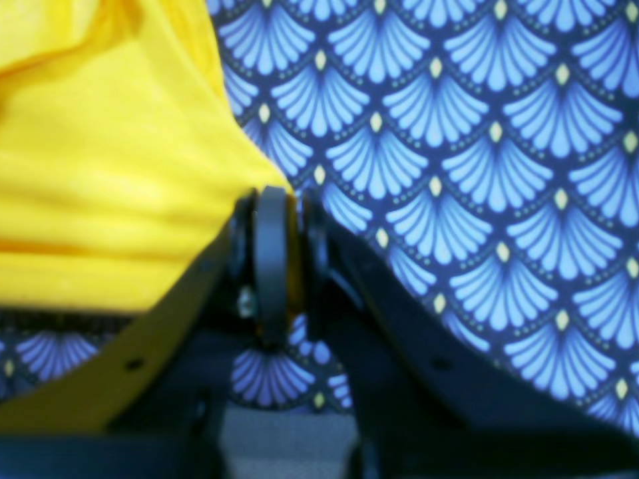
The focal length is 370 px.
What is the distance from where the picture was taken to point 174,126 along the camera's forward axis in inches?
4.76

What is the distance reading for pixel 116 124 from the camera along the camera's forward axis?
12.0 centimetres

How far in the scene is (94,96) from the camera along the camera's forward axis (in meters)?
0.12

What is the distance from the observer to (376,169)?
128mm

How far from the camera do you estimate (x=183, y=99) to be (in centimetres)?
12.0

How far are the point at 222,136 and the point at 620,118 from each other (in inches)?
5.06

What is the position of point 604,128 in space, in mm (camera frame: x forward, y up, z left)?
(123, 36, -91)

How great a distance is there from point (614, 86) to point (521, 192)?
43 millimetres

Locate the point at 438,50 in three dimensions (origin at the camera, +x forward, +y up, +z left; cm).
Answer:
(12.6, 6.3, -4.0)

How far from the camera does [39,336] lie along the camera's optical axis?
127 mm

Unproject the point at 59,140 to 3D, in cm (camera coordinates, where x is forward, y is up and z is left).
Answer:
(12.0, 3.5, 9.1)

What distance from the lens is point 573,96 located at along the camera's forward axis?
0.12m

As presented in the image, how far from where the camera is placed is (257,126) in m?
0.13

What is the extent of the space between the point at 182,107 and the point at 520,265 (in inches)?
4.96

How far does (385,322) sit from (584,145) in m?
0.10

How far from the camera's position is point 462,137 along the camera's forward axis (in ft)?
0.42

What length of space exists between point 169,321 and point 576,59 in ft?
0.47

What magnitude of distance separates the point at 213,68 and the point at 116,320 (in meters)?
0.09
